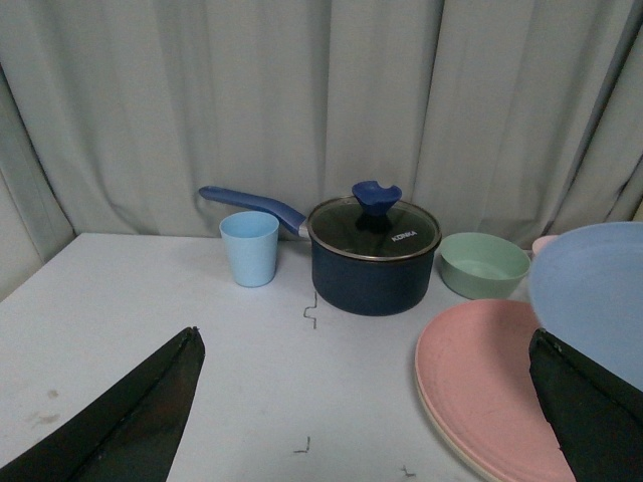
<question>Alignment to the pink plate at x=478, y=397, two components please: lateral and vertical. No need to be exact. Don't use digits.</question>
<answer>Right fourteen centimetres, then down twenty-five centimetres</answer>
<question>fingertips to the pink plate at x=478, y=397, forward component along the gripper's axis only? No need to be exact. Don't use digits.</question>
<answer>Eighteen centimetres</answer>
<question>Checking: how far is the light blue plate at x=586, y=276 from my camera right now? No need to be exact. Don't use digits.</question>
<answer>Thirty-eight centimetres</answer>
